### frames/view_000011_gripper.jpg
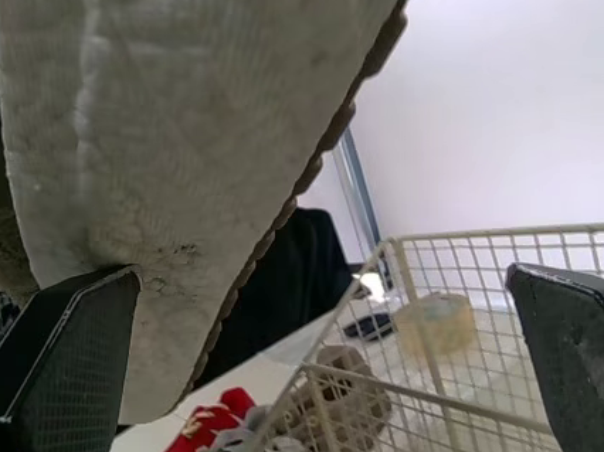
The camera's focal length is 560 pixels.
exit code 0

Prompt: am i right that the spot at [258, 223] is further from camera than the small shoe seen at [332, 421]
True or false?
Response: false

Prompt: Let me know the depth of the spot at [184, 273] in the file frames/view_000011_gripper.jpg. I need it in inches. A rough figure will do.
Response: about 4 inches

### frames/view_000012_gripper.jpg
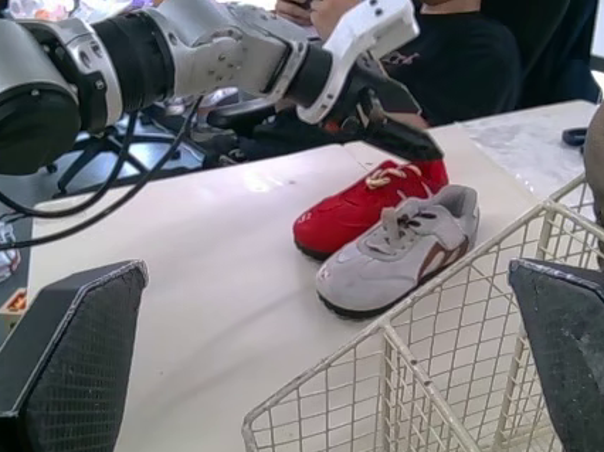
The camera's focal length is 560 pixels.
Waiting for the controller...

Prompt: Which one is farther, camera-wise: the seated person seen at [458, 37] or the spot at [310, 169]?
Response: the seated person seen at [458, 37]

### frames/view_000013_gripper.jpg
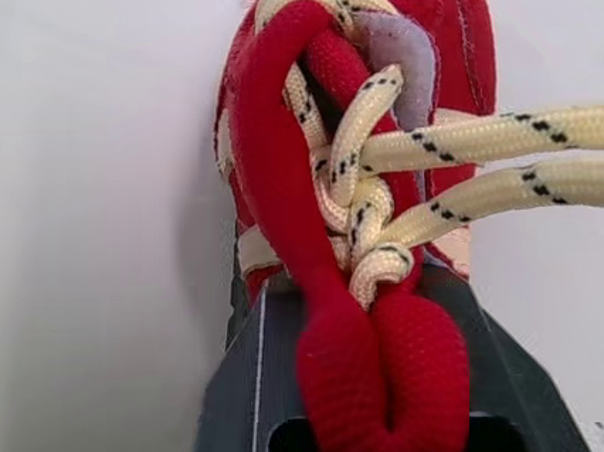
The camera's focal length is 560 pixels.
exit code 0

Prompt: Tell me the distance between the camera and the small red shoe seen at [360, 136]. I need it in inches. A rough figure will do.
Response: about 3 inches

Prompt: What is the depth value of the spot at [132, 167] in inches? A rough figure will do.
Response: about 6 inches

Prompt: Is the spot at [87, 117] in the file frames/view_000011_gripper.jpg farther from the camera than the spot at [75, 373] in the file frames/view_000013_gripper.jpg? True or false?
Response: false

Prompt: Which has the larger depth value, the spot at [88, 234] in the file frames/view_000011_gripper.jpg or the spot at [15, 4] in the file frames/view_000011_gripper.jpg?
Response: the spot at [88, 234] in the file frames/view_000011_gripper.jpg

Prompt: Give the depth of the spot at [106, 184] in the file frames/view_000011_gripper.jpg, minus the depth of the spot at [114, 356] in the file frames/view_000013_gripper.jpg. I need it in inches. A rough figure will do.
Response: -1 inch

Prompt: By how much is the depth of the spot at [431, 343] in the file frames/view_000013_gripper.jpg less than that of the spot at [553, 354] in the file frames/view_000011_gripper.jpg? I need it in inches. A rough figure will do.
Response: 1 inch

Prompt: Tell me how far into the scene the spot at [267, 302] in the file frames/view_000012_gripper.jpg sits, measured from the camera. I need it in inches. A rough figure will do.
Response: about 18 inches

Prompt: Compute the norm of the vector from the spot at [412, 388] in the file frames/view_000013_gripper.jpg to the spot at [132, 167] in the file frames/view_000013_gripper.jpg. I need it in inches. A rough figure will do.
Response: about 4 inches

